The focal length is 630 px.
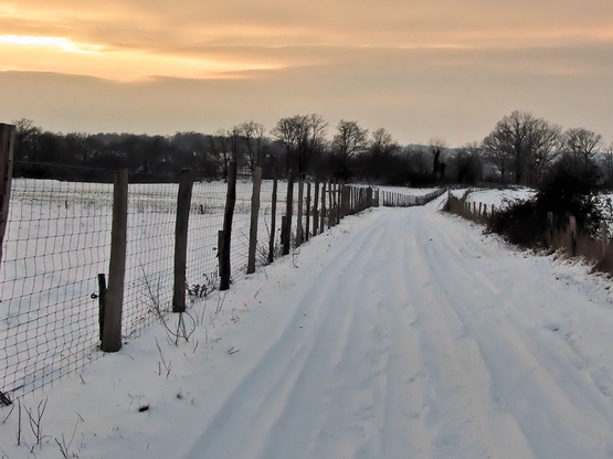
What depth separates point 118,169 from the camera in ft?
21.1

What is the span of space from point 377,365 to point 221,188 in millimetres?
60479

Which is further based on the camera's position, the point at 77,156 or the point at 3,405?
the point at 77,156

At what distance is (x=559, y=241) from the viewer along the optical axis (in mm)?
15052

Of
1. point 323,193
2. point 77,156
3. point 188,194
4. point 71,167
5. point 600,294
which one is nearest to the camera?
point 71,167

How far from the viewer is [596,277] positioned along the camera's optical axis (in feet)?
36.5

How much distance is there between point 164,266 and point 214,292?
207 inches

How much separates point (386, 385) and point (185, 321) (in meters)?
3.00

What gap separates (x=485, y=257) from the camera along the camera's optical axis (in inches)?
652

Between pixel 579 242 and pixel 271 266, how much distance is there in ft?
22.3

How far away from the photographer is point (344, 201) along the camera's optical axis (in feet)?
107

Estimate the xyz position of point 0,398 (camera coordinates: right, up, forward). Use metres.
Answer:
(-2.24, -1.25, 4.96)

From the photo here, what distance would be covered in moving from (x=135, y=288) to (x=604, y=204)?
12.6 meters

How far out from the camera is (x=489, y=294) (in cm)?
1063

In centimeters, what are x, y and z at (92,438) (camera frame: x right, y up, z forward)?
(-142, -140, 446)

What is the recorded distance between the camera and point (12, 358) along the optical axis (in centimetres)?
817

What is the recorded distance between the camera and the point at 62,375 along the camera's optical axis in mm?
5801

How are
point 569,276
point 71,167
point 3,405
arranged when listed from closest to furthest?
1. point 3,405
2. point 71,167
3. point 569,276

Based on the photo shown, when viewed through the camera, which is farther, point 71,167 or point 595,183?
point 595,183

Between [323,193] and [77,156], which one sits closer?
[323,193]

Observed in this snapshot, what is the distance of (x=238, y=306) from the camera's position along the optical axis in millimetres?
8960

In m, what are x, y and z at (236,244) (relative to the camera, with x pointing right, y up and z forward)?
(-2.03, -0.43, 19.08)

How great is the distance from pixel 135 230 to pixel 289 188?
25.0 ft
